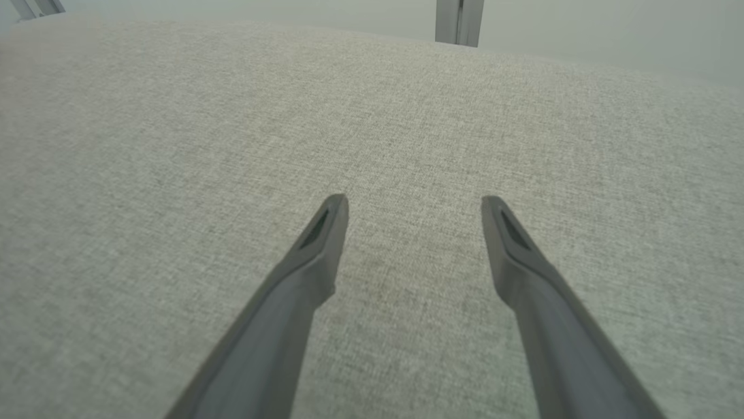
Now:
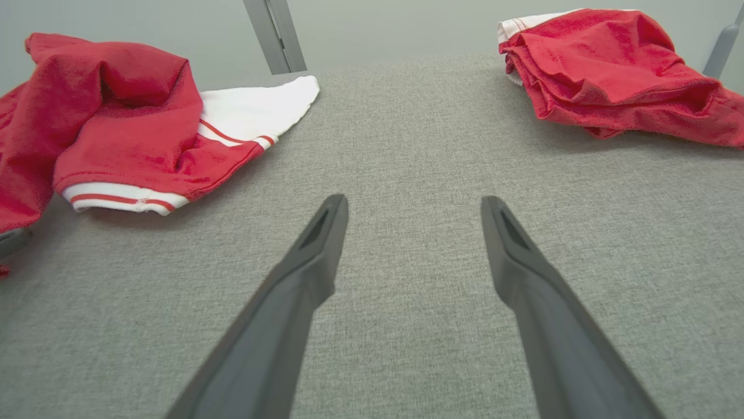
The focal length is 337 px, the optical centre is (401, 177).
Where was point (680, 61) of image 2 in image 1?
out of view
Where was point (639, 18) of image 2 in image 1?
out of view
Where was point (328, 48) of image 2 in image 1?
[515, 25]
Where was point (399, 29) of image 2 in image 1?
[622, 25]
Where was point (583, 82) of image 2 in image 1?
out of view
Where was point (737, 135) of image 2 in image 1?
out of view
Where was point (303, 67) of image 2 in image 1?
[474, 39]
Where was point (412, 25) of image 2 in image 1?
[642, 25]
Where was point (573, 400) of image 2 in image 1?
on the gripper
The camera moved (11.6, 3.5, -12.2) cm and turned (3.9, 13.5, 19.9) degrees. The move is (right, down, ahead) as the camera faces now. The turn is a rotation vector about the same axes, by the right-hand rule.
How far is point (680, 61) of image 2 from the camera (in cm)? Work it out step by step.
Same point in image 1: out of view, so can't triangulate
Estimated depth ≈ 27.9 cm
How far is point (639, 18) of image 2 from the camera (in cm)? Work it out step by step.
Same point in image 1: out of view, so can't triangulate
Estimated depth ≈ 27.0 cm
